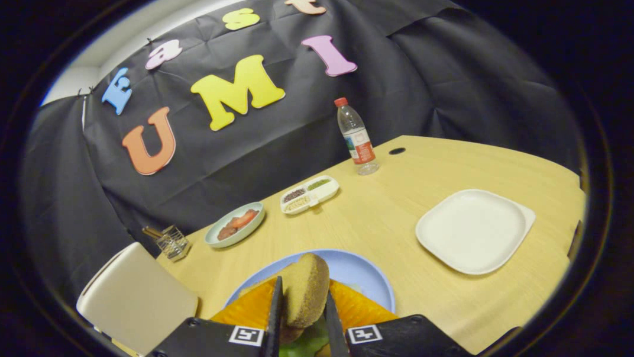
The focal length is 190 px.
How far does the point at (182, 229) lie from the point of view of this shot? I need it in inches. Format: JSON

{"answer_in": 28.6}

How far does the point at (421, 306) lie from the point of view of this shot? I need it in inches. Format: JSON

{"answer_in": 4.8}

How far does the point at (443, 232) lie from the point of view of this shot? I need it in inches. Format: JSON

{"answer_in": 7.9}

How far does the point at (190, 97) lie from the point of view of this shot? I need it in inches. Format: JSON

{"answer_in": 25.4}

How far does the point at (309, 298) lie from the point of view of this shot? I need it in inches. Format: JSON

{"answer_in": 3.5}

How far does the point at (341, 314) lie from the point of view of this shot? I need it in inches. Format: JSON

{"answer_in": 3.0}

